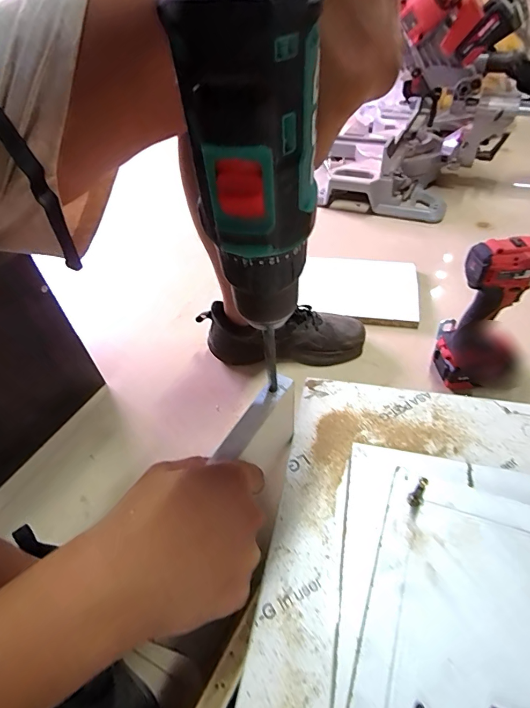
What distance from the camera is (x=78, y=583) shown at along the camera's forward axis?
0.609 ft

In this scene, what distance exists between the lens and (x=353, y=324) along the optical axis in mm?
727

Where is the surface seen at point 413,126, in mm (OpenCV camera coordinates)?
(442, -678, 1182)

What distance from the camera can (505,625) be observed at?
240 mm

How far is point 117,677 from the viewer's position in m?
0.390

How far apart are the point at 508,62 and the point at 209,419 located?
3.432 ft

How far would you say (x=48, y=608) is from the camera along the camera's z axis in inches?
6.96

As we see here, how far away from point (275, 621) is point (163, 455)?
369 mm

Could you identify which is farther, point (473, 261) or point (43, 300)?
point (43, 300)

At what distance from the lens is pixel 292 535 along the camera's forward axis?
12.89 inches

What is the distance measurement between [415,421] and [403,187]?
851 mm

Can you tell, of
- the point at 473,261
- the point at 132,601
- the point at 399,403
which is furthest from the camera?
the point at 473,261

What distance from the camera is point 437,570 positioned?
26.7 cm

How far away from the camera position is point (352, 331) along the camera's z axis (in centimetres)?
71.3

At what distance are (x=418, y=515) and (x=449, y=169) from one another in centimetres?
110.8

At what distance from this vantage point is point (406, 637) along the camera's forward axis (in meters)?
0.243

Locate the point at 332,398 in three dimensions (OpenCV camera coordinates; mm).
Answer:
(72, 47, 418)

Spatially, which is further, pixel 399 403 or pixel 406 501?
pixel 399 403

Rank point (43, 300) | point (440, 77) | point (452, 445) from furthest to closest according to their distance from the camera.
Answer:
point (440, 77) → point (43, 300) → point (452, 445)

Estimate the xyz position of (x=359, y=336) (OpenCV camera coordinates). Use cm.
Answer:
(17.2, -3.2, 71.8)

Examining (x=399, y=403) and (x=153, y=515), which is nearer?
(x=153, y=515)

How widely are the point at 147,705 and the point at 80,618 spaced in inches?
12.98

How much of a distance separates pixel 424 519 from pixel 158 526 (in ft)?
0.629
